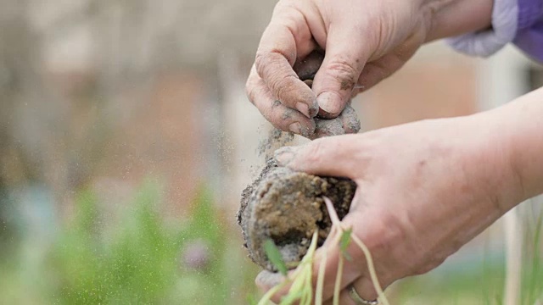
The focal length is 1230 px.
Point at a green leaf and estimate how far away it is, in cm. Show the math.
Position in the image: (275, 256)
Endpoints: (265, 241), (286, 274)
Size in the image = √((286 − 265)² + (274 − 241)²) = 39 px
True size ≈ 2.3 cm
Distance from the camera = focal length × true size / size in the image = 1230 × 2.3 / 39 = 72.5 cm
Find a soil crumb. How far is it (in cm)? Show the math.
Position in the image: (289, 211)
Endpoints: (243, 236), (350, 180)
Size in the image = √((350 − 243)² + (236 − 180)²) = 121 px
True size ≈ 7.3 cm
Distance from the camera = focal length × true size / size in the image = 1230 × 7.3 / 121 = 74.2 cm
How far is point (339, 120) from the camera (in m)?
0.818
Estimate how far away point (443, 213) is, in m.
0.731
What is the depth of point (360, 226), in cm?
72.9
